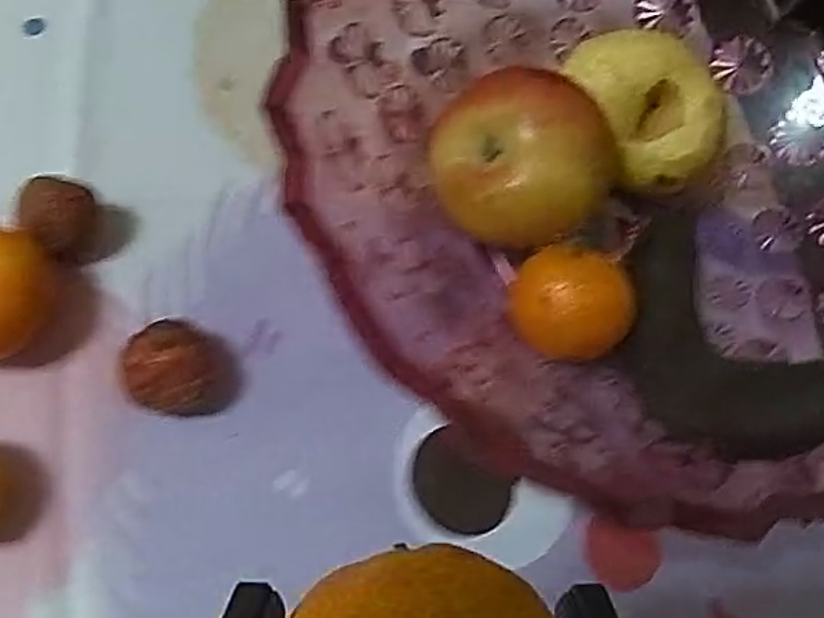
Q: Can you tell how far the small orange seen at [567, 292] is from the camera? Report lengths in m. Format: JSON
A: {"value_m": 0.288}
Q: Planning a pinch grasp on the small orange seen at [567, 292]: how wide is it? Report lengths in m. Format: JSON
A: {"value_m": 0.045}
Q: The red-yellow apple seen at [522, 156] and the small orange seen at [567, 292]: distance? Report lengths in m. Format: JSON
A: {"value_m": 0.050}
